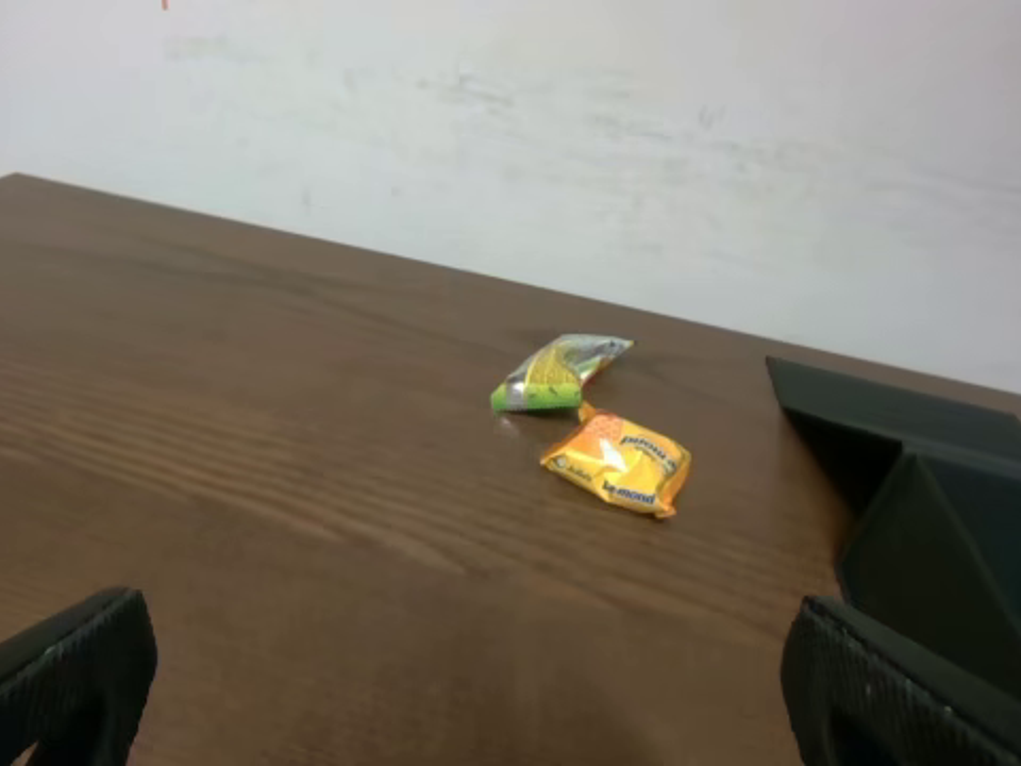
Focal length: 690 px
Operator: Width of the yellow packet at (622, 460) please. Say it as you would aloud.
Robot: sixty-eight millimetres
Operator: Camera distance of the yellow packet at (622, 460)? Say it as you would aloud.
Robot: three hundred seventy-nine millimetres
